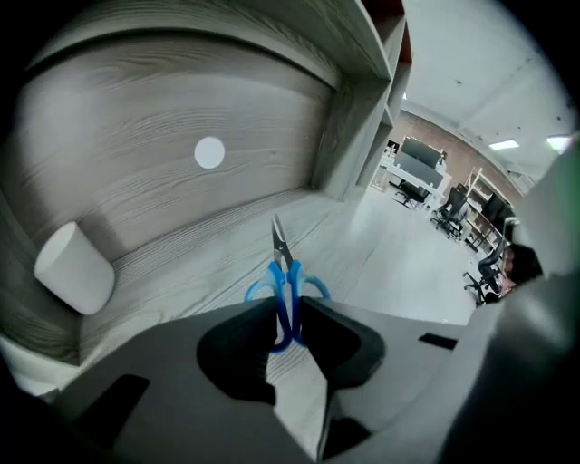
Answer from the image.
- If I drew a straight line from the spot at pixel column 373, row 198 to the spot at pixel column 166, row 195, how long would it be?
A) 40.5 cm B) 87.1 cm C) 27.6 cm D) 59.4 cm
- D)
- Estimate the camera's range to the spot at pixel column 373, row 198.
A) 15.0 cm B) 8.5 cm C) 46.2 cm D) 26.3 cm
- C)
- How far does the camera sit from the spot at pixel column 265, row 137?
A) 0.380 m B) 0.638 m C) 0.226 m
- C)
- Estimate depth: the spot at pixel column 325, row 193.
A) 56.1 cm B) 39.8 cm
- B)
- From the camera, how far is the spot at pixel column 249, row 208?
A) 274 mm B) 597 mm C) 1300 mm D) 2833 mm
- A)
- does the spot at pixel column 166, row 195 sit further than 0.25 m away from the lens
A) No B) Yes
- A)
